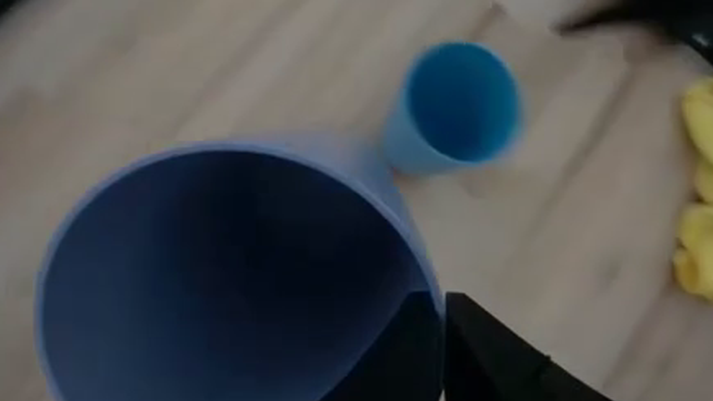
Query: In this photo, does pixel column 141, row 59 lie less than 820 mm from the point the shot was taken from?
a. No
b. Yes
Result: b
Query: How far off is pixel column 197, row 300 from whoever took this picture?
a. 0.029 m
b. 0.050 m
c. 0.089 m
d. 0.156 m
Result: d
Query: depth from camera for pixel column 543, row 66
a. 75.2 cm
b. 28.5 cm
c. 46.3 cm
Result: c
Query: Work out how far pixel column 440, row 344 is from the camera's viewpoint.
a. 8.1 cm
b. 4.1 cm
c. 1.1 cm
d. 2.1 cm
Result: a
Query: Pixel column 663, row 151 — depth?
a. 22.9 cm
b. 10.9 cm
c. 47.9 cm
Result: c
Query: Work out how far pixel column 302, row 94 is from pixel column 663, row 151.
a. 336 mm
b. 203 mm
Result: a
